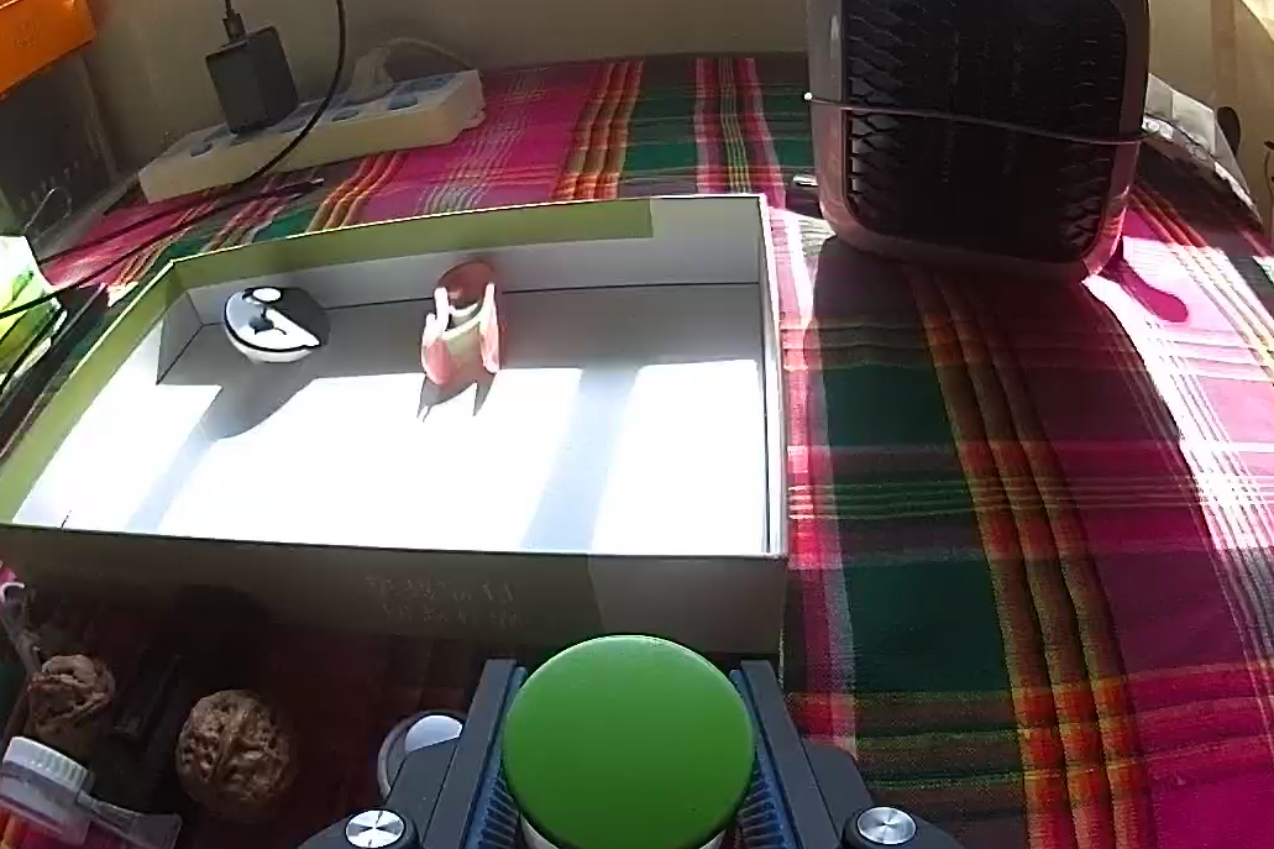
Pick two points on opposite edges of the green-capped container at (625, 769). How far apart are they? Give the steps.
Actual size ~ 3.3 cm
Edges: (517, 808), (752, 721)
Apparent size = sqrt((752 - 517)**2 + (808 - 721)**2) = 251 px
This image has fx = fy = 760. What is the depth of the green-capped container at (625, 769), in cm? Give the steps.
Distance from the camera = focal length * actual size / apparent size = 760 * 3.3 / 251 = 10.0 cm
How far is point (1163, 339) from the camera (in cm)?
22.2
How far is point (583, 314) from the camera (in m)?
0.255
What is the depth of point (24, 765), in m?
0.132
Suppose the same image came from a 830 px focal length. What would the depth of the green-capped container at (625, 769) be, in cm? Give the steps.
Distance from the camera = focal length * actual size / apparent size = 830 * 3.3 / 251 = 10.9 cm
